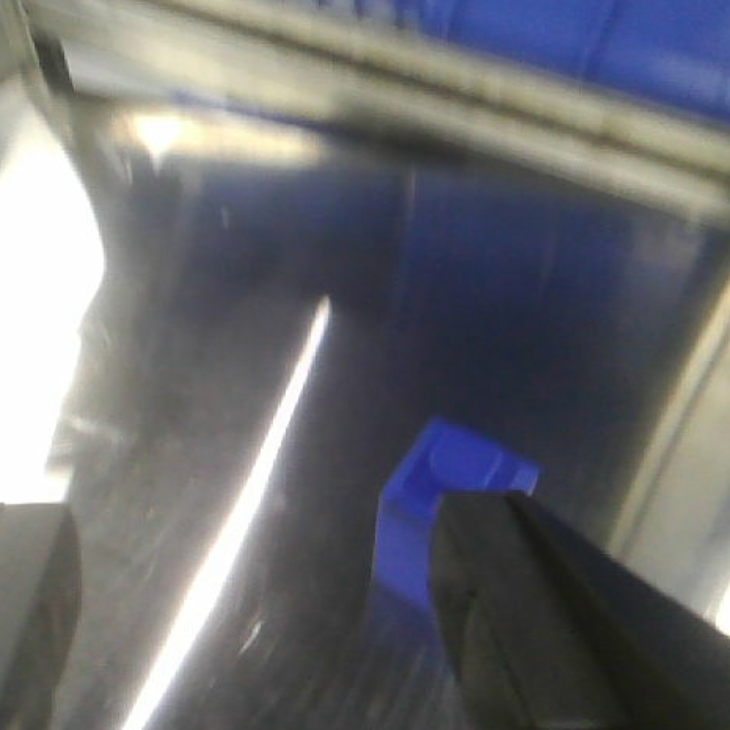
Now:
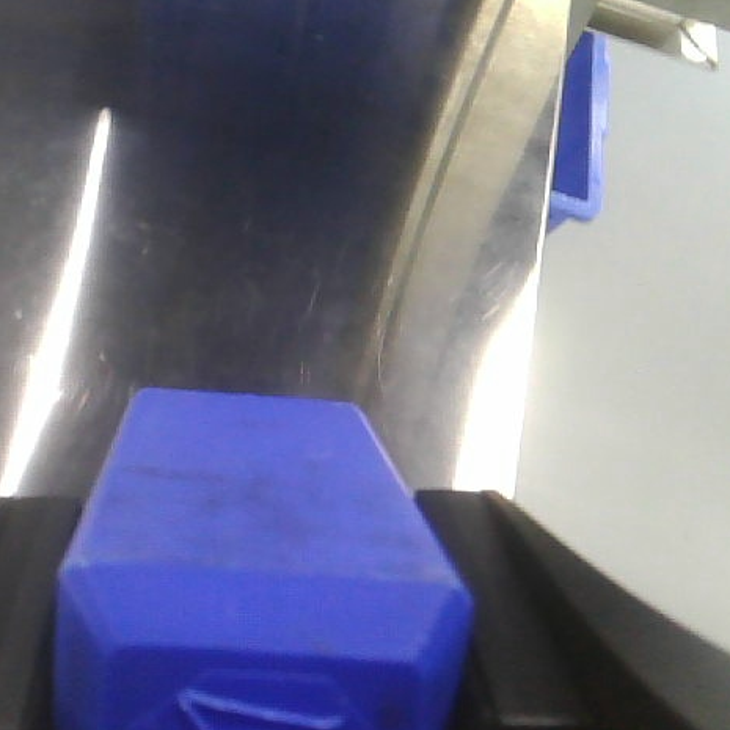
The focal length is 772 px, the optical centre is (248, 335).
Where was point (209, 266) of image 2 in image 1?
hidden
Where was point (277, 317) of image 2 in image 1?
hidden
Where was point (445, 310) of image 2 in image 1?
[704, 546]
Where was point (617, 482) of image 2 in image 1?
out of view
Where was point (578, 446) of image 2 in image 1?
out of view
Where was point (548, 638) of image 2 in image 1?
on the gripper
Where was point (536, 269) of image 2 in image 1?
out of view
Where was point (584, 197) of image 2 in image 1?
out of view
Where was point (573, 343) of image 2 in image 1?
out of view
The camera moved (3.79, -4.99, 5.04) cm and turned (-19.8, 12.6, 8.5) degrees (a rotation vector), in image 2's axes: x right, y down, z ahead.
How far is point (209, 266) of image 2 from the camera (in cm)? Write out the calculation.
Same point in image 1: hidden, so can't triangulate
Depth: about 35.2 cm
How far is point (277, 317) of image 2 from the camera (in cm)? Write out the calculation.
Same point in image 1: hidden, so can't triangulate
Depth: about 34.3 cm
